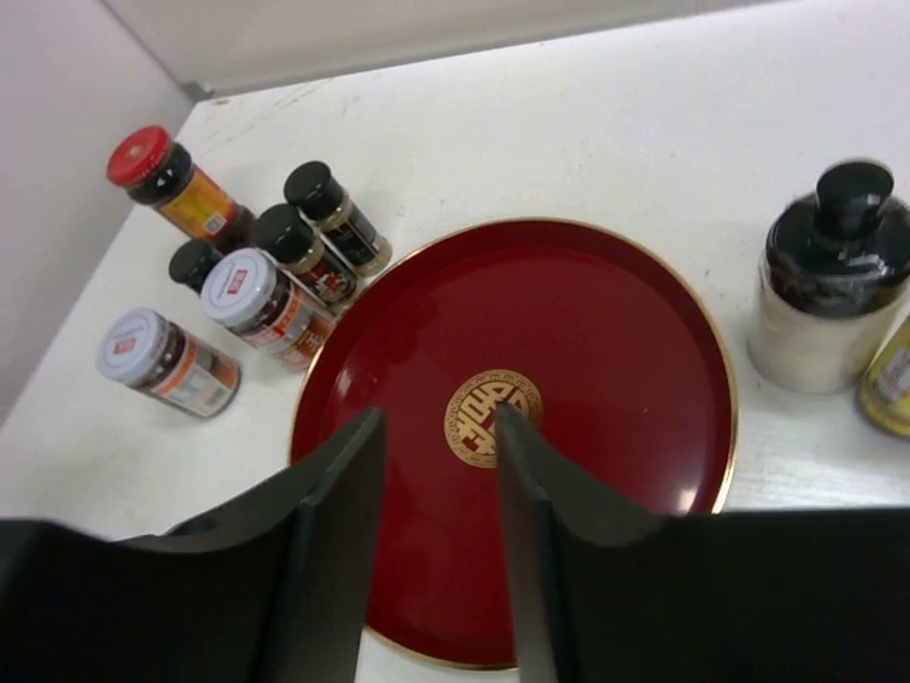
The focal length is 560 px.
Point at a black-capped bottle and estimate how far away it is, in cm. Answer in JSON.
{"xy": [310, 188], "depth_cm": 41.0}
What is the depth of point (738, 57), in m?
0.448
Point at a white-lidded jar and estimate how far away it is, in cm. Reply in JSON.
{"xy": [147, 352], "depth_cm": 41.4}
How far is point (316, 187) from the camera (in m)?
0.409
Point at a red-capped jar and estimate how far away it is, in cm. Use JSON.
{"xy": [152, 167], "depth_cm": 47.1}
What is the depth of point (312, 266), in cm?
43.0
